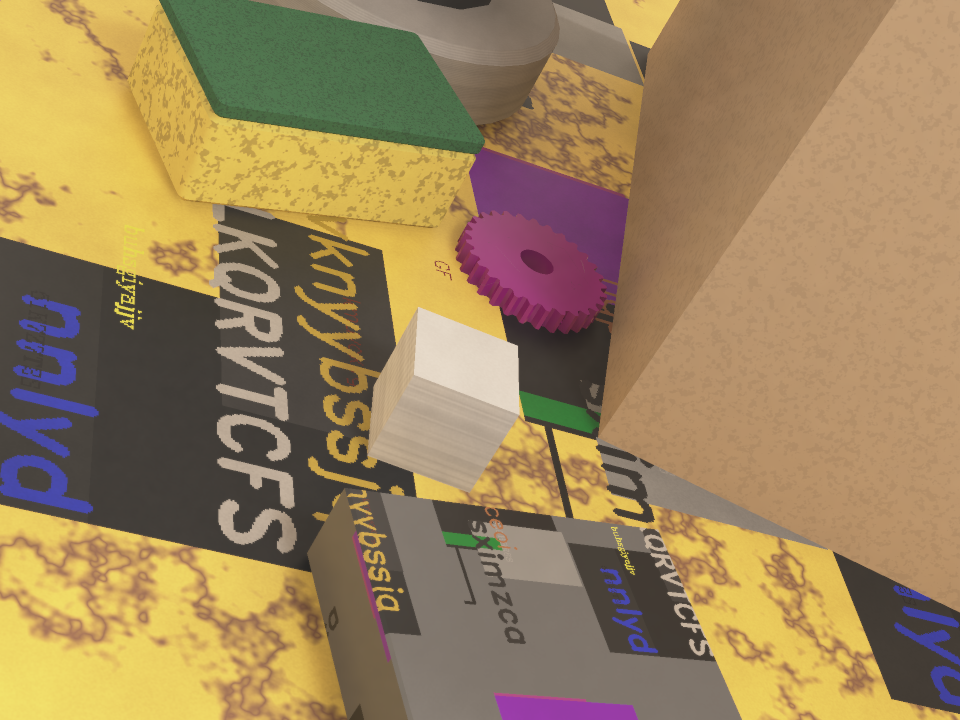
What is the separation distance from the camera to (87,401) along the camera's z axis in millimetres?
415

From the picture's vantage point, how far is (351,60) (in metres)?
0.53

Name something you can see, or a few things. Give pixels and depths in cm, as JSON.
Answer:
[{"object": "block", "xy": [444, 400], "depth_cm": 43.7}, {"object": "gear", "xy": [530, 272], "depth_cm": 54.4}]

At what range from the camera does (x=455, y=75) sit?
1.932 ft

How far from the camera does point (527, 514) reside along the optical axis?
0.42m

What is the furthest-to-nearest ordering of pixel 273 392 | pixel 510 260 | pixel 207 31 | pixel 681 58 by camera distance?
1. pixel 681 58
2. pixel 510 260
3. pixel 207 31
4. pixel 273 392

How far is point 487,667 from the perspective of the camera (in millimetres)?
371

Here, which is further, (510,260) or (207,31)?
(510,260)

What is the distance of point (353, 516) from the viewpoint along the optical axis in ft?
1.28

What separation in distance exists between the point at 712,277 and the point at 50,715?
0.733 feet

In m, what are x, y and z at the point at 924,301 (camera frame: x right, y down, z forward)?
(0.125, -0.016, 0.463)

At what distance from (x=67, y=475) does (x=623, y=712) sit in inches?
5.62

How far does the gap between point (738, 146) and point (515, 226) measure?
90 millimetres

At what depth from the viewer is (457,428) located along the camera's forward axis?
0.44 meters

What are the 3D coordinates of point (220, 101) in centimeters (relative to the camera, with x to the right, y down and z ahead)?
(-7.5, -7.5, 47.8)

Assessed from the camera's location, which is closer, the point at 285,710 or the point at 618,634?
the point at 285,710

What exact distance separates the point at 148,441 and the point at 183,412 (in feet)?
0.06

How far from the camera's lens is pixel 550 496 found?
1.548 ft
